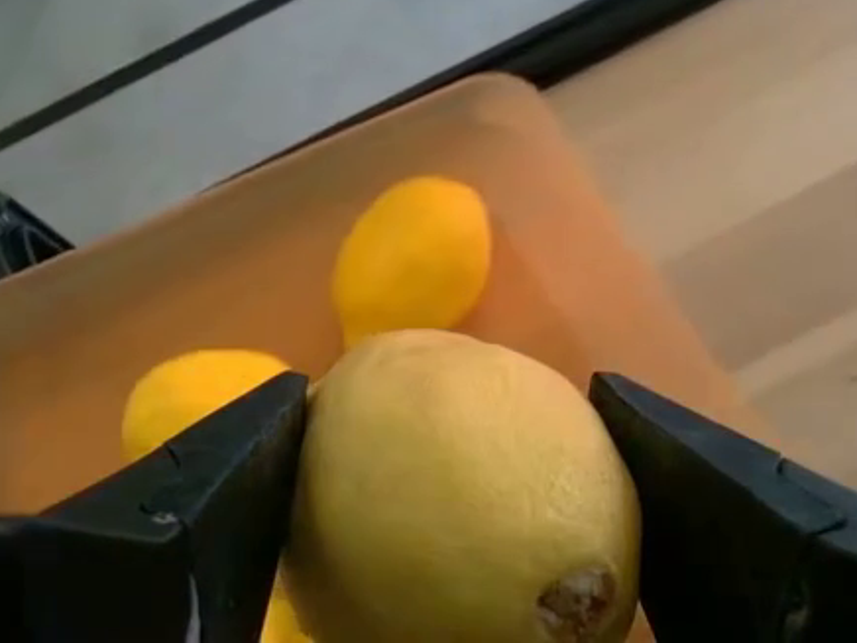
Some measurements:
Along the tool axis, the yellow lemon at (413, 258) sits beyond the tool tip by 4 inches.
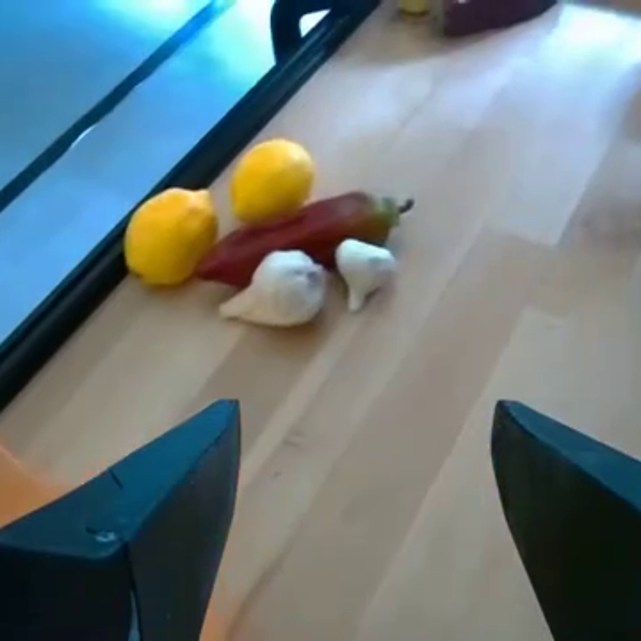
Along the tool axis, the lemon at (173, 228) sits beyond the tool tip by 10 inches.
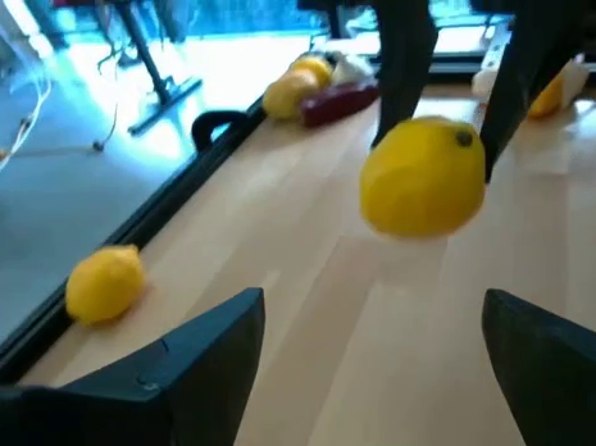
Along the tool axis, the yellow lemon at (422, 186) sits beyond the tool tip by 2 inches.
